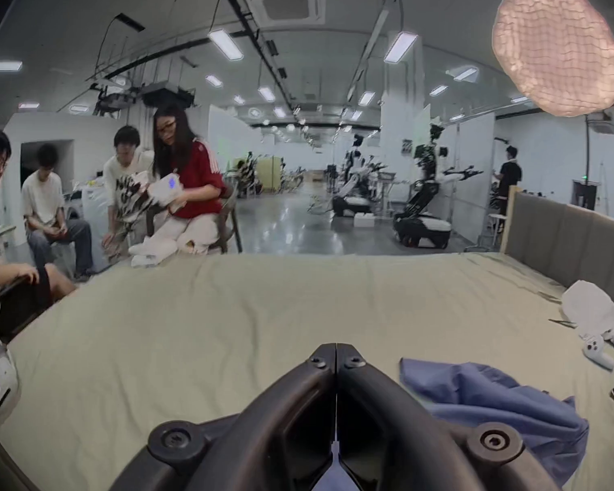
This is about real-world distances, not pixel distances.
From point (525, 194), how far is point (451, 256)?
528 millimetres

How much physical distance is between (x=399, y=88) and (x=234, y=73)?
4992 millimetres

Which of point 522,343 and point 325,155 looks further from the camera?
point 325,155

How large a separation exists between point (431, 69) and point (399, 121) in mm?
2406

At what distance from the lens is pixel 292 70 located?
6.09m

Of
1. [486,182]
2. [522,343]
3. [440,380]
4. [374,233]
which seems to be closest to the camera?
[440,380]

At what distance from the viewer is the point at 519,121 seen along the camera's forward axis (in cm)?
452.6

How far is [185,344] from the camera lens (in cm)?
44.3

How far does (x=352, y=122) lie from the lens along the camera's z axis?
6.82 m

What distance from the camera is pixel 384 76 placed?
5.14m

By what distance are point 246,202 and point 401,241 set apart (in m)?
4.28

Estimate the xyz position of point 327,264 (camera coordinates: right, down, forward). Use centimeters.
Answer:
(7.7, 7.5, 88.3)

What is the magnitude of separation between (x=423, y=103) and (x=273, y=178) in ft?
16.34

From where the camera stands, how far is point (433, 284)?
0.70 m

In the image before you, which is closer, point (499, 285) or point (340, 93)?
point (499, 285)

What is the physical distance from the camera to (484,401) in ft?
0.79

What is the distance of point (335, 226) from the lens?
352.1cm

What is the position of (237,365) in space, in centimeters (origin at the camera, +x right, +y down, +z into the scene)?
(-14.1, 23.1, 39.9)

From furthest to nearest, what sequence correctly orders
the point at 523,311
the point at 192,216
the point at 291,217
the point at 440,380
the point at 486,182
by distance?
1. the point at 291,217
2. the point at 486,182
3. the point at 192,216
4. the point at 523,311
5. the point at 440,380

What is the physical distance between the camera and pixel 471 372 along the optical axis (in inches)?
11.33

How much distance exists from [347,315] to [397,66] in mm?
6838

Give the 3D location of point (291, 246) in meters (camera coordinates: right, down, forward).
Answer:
(-0.190, 0.009, 2.708)

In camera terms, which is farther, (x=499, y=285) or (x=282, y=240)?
(x=282, y=240)
